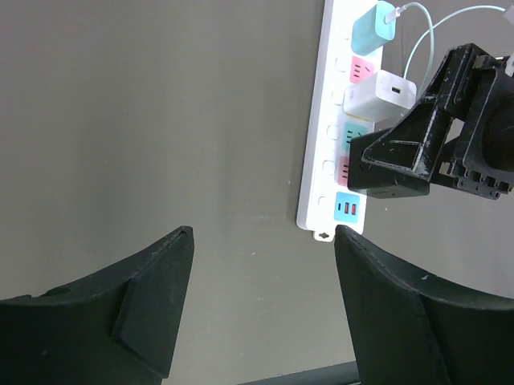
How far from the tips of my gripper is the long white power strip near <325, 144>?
Roughly 237 millimetres.
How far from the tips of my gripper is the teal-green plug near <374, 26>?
Roughly 308 millimetres.
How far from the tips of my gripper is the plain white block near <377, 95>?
Roughly 240 millimetres.
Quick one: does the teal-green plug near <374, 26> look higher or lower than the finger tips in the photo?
Higher.
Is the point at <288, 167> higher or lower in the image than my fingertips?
Higher.
